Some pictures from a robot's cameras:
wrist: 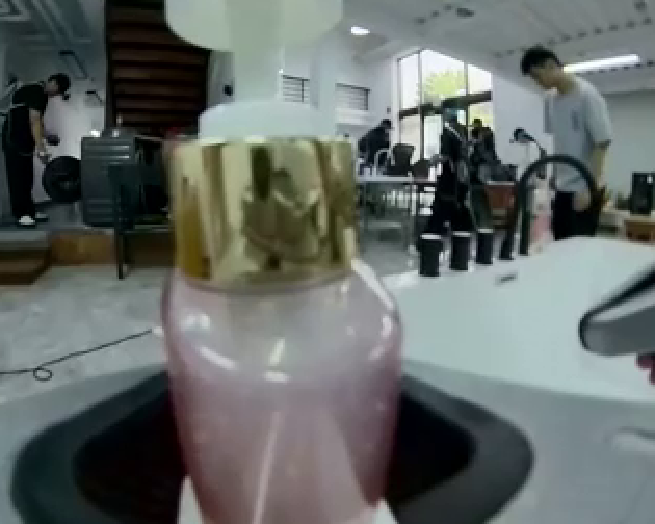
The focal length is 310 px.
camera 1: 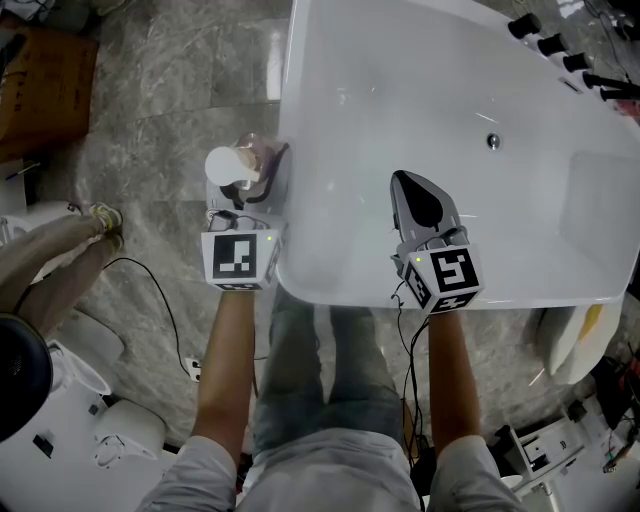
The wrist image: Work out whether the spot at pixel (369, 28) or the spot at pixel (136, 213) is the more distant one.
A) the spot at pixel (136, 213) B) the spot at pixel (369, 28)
B
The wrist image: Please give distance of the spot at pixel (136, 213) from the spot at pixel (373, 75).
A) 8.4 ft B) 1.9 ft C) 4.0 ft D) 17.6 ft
D
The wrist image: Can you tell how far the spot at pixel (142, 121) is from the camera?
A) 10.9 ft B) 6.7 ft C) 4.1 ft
A
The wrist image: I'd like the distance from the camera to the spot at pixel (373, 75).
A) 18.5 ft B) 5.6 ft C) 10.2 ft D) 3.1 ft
A
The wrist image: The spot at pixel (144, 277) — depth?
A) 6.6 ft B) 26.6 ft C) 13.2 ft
A
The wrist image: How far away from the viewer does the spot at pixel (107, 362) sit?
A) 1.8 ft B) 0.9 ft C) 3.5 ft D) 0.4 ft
C
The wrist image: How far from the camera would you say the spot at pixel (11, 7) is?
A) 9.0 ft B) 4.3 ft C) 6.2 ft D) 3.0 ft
B
